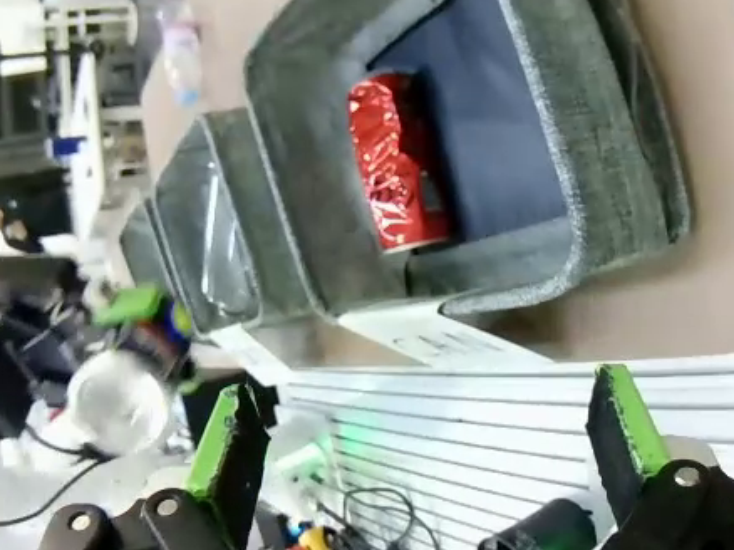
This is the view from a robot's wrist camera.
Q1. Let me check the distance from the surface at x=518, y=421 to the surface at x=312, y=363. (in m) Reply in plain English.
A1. Somewhere around 0.241m.

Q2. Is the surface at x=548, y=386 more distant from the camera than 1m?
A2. No.

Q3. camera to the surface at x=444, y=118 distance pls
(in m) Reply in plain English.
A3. 0.422m or so.

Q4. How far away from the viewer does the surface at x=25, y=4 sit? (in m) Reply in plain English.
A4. Roughly 3.879m.

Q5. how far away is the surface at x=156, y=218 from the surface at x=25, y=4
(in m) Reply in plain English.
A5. Somewhere around 4.334m.

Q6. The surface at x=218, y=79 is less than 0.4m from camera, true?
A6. No.

